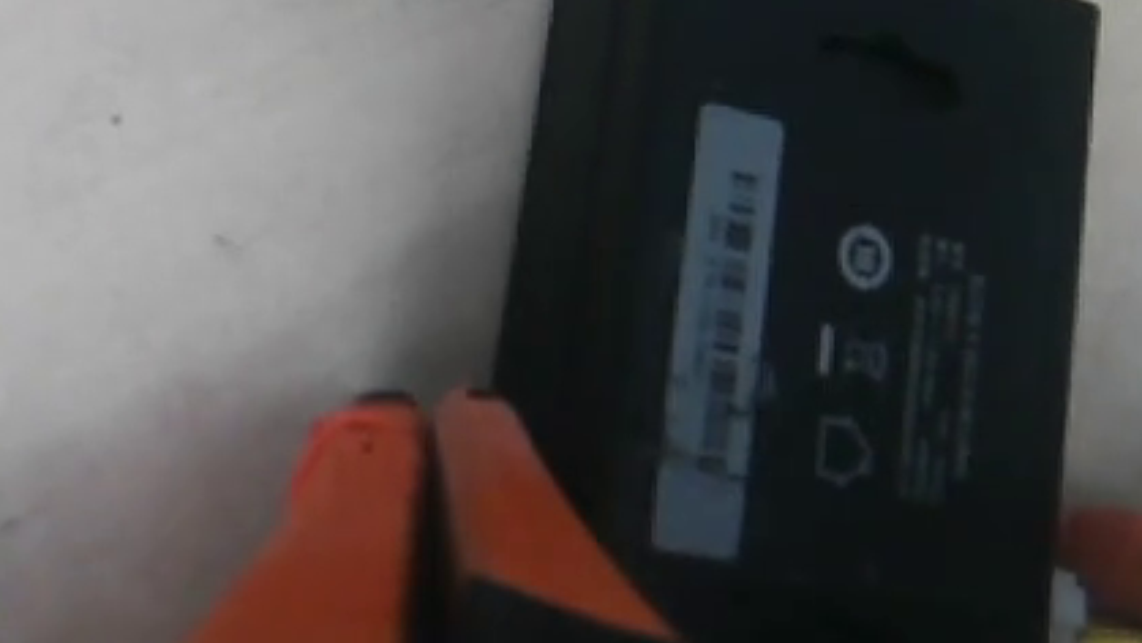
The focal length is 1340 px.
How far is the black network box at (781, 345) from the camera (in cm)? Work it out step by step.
Physical span ~ 5.8 cm
Edge pixels: (505, 323), (1070, 370)
Span in the image = sqrt((1070 - 505)**2 + (370 - 323)**2) = 567 px
Depth = focal length * physical span / span in the image = 1340 * 5.8 / 567 = 13.7 cm
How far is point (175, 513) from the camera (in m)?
0.125
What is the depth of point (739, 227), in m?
0.126
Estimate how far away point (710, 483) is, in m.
0.121
